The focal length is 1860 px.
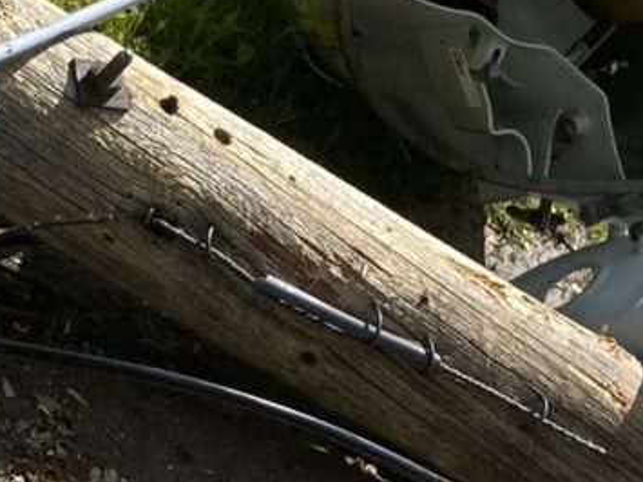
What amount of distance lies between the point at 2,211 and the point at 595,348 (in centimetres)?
125

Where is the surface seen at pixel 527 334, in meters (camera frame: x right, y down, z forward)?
(0.43, 0.19, 3.85)

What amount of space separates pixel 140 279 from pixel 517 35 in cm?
162

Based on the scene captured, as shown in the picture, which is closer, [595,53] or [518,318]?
[518,318]

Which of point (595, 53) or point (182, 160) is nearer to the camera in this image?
point (182, 160)

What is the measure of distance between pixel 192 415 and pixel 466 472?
0.59m

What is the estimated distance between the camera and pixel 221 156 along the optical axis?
3731mm

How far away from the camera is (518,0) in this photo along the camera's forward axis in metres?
4.98

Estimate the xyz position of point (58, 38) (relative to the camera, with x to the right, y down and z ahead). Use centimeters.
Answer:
(-50, -39, 357)

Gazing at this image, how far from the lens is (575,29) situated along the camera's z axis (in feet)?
16.6

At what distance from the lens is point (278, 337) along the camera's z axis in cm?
378

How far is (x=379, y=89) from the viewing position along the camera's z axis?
4.66m

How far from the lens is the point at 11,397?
3.70 meters

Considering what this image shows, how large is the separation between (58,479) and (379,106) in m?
1.48

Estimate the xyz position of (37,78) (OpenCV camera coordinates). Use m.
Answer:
(-0.56, -0.32, 3.66)

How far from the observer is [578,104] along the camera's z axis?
15.1ft

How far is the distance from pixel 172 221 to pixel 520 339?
2.50ft

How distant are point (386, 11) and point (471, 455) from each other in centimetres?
118

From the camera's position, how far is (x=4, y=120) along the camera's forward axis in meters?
3.64

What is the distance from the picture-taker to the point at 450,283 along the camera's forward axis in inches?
151
